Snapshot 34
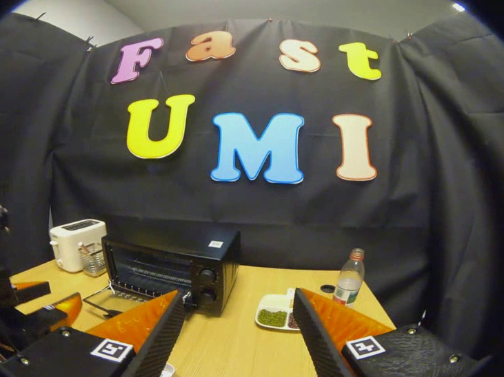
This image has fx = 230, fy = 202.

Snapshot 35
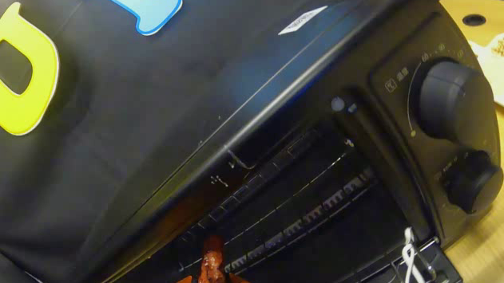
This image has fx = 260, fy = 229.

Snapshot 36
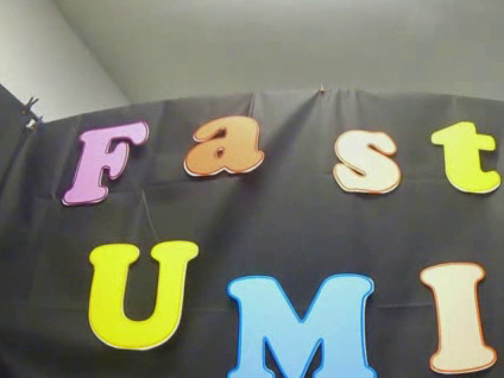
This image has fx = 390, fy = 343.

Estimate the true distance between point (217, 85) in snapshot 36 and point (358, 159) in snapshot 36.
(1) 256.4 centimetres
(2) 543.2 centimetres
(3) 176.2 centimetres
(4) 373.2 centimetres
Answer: 3
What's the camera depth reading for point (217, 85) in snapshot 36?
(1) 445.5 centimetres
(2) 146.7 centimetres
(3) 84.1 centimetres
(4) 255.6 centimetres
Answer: 4
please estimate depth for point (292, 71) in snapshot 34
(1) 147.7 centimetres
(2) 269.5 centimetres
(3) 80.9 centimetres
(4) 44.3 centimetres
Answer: 3
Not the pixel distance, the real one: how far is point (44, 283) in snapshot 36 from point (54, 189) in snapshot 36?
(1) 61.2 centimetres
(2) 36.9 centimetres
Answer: 2
